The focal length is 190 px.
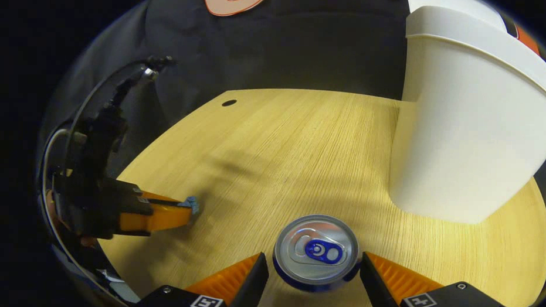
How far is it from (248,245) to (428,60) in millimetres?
268

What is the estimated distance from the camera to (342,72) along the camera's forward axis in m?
0.434

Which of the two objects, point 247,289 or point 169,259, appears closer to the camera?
point 247,289

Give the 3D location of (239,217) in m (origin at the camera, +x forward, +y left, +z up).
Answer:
(0.222, 0.045, -0.088)

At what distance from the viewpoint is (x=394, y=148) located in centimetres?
23.5

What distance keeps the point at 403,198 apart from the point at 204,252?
0.816 ft

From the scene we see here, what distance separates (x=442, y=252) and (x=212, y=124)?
51.4 cm

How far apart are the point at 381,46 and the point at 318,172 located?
15.12 inches

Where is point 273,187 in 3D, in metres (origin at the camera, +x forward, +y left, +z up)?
(0.250, 0.001, -0.052)

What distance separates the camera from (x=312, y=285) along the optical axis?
0.289 ft

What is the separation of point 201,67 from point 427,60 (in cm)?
68.8

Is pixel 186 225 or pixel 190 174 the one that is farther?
pixel 190 174

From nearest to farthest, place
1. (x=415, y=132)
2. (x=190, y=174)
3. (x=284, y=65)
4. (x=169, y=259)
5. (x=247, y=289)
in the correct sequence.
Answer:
(x=247, y=289) → (x=415, y=132) → (x=169, y=259) → (x=190, y=174) → (x=284, y=65)

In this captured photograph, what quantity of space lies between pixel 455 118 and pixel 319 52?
429mm

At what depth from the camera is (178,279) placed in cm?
16.0

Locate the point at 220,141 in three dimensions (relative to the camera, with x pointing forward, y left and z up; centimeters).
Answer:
(37.0, 10.6, 2.9)

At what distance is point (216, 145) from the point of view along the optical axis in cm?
36.2

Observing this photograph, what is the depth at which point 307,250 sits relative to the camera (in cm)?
10.5

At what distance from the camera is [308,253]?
0.104m

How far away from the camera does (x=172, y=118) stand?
2.155ft

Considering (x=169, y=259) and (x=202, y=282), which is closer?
(x=202, y=282)

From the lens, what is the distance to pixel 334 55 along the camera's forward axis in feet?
1.343

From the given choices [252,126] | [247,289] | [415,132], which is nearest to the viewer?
[247,289]
